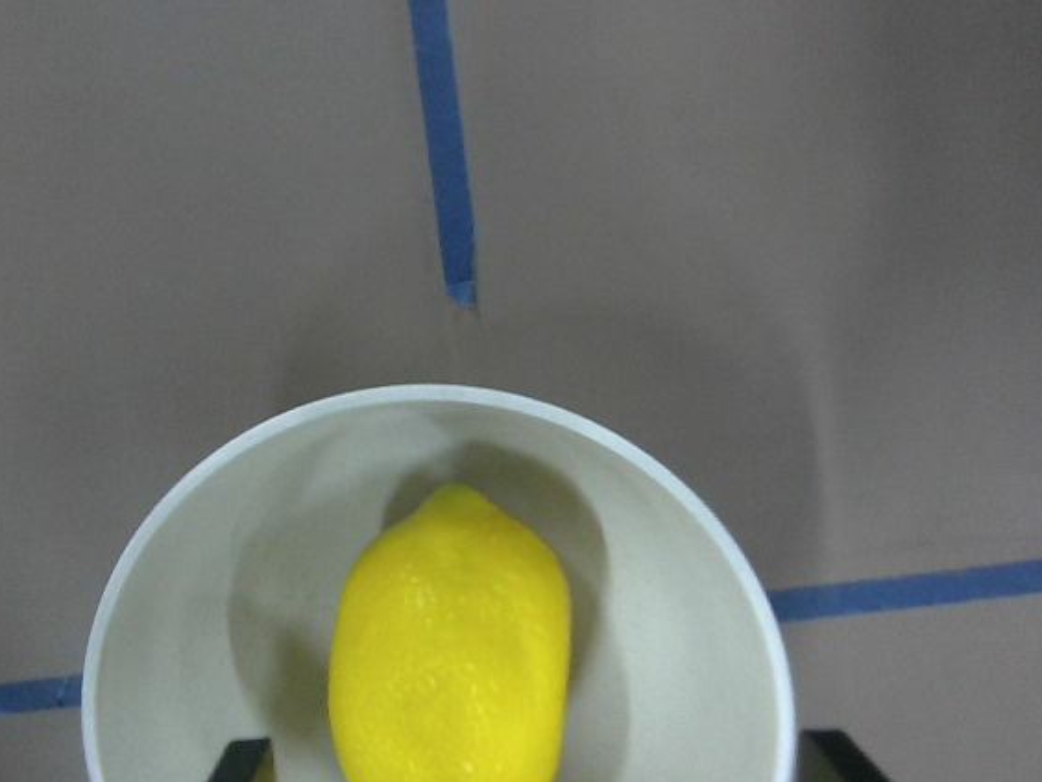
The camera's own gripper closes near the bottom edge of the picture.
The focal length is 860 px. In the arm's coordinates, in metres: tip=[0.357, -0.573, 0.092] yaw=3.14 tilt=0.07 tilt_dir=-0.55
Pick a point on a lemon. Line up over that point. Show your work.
Lemon: at (449, 694)
Going straight down, the gripper lands at: (528, 689)
Error right in the image ≈ -0.018 m
Error up in the image ≈ 0.000 m
Image right, in the arm's axes = (cos(yaw), sin(yaw)) = (cos(3.14), sin(3.14)) = (-1.000, 0.002)
Image up, in the arm's axes = (-sin(yaw), cos(yaw)) = (-0.002, -1.000)
Move = error right · image right + error up · image up = -0.018 · (-1.000, 0.002) + 0.000 · (-0.002, -1.000) = (0.018, 0.000) m
Goal = tip + move = (0.357, -0.573) + (0.018, 0.000) = (0.375, -0.573) m
Distance to move = √(0.018² + 0.000²) = 0.018 m
Lined up already (within 0.02 m)? 0.018 < 0.02, so yes
